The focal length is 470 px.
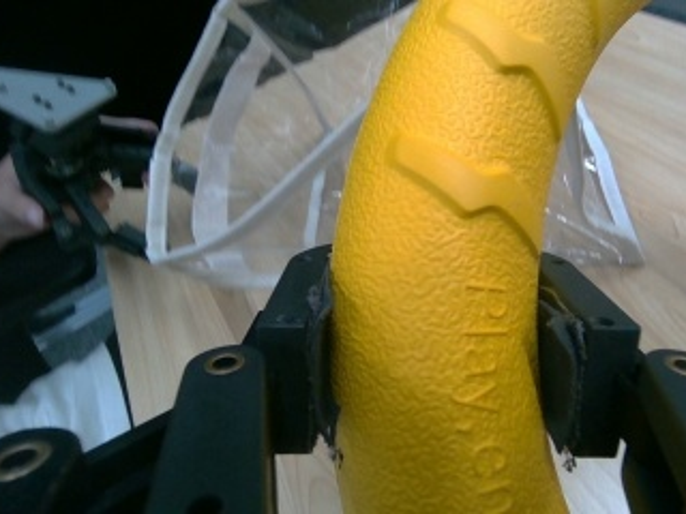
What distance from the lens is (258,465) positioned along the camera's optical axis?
5.2 cm

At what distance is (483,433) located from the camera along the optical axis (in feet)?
0.232

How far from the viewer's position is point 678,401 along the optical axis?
0.056 metres

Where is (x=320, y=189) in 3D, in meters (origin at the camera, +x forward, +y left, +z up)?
(0.433, 0.019, 0.062)

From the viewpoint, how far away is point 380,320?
0.075 m

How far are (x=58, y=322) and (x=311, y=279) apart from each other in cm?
54.4

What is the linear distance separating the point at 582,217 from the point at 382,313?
30.1 cm

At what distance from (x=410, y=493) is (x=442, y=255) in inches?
1.52

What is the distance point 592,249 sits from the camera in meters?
0.305

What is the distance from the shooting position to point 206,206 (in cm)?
33.2

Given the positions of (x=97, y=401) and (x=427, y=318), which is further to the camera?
(x=97, y=401)

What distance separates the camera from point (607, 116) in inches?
14.90

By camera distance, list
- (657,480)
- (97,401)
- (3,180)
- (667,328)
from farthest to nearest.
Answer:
(97,401) > (3,180) > (667,328) > (657,480)

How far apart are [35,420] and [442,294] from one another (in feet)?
1.674

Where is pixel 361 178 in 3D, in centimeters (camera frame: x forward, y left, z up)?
(8.0, -0.3, 1.3)

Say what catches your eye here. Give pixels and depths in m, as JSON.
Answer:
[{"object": "tube", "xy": [449, 322], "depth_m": 0.072}]

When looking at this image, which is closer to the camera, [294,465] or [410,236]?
[410,236]

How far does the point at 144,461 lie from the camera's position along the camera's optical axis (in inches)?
2.67
